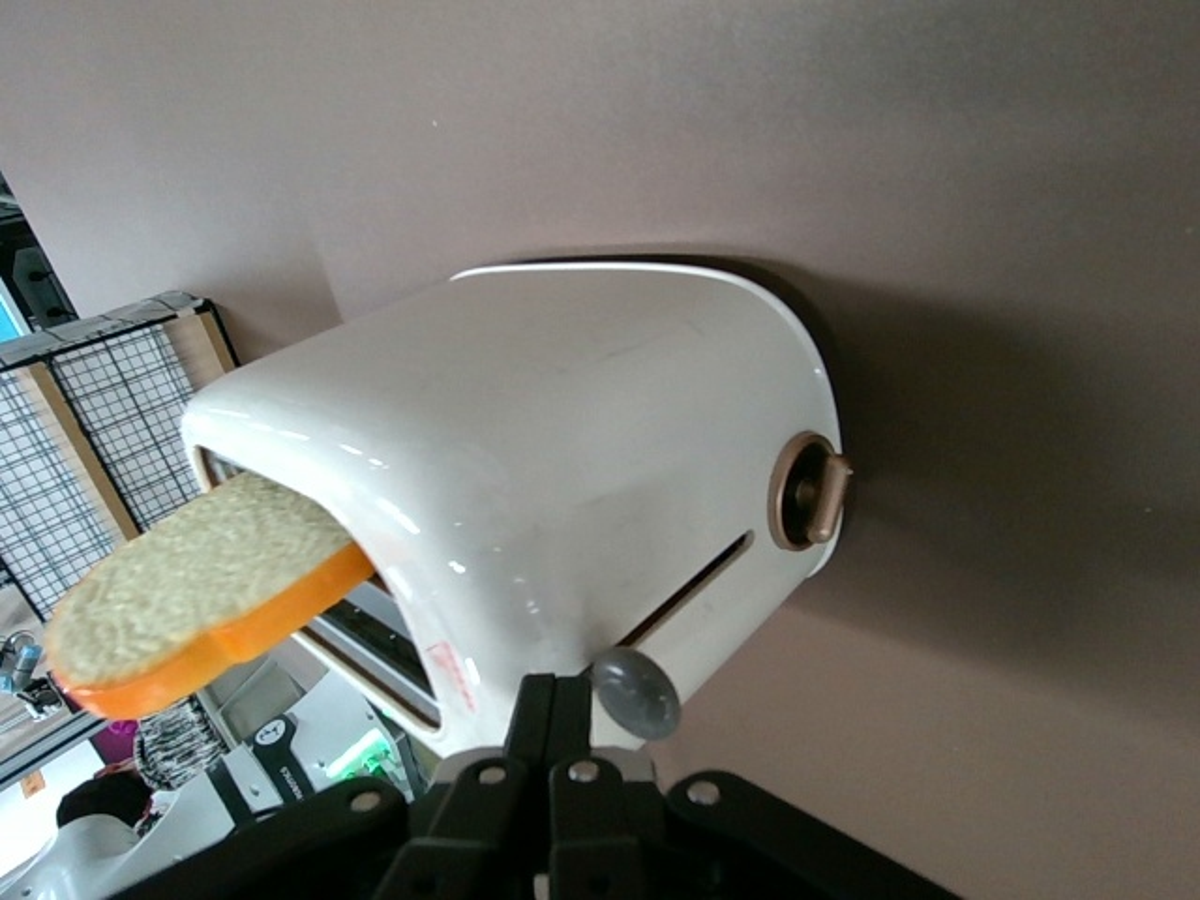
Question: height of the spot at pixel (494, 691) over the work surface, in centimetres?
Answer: It's 16.2cm up.

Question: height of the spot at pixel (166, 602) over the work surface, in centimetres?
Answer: Its height is 20.3cm.

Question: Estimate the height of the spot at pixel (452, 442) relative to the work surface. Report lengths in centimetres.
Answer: It's 14.1cm up.

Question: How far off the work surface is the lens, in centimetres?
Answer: The camera is at 22.5cm.

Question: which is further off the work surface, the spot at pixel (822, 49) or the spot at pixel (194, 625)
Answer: It's the spot at pixel (194, 625).

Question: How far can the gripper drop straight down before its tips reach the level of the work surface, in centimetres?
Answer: The drop is 16.1cm.

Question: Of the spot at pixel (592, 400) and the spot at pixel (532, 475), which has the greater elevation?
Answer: The spot at pixel (532, 475) is higher.

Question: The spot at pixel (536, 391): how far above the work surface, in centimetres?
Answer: It's 11.2cm up.

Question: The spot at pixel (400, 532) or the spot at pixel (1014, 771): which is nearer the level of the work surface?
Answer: The spot at pixel (1014, 771) is lower.

